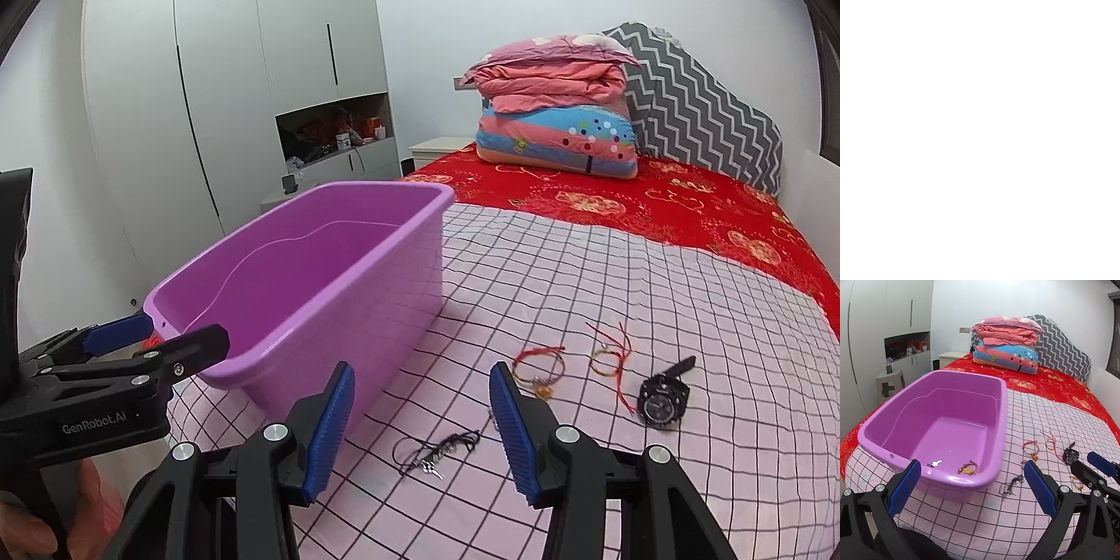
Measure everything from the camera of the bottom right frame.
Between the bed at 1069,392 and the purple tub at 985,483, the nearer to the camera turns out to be the purple tub.
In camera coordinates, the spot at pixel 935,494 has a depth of 26.6 cm.
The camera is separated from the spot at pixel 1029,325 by 95.8 cm.
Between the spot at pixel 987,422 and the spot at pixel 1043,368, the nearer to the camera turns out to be the spot at pixel 987,422.
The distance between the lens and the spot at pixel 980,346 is 109.8 cm.
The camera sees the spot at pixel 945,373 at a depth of 42.4 cm.
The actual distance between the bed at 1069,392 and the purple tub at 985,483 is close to 130.2 cm.
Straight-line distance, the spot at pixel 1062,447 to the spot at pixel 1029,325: 113.7 cm.
